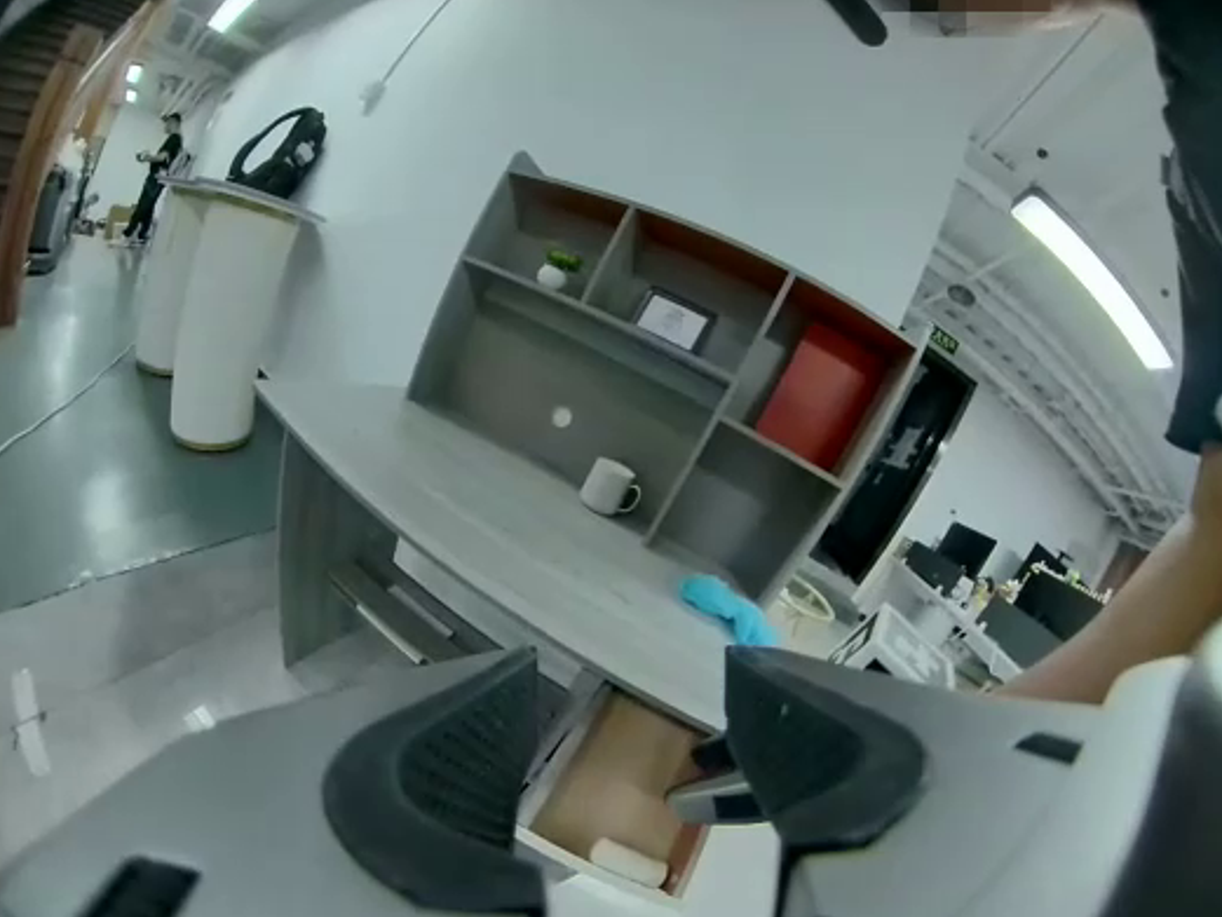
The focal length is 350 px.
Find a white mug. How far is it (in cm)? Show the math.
Pixel: (611, 491)
Endpoints: (587, 477), (639, 503)
Size in pixels = sqrt((639 - 587)^2 + (503 - 477)^2) = 58 px
Actual size ≈ 12.4 cm
Depth = focal length * actual size / size in pixels = 350 * 12.4 / 58 = 74.8 cm
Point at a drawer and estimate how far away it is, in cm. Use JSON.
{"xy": [611, 761], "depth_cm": 37.1}
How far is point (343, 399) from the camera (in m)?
0.549
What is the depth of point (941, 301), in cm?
214.9
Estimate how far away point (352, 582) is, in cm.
68.7
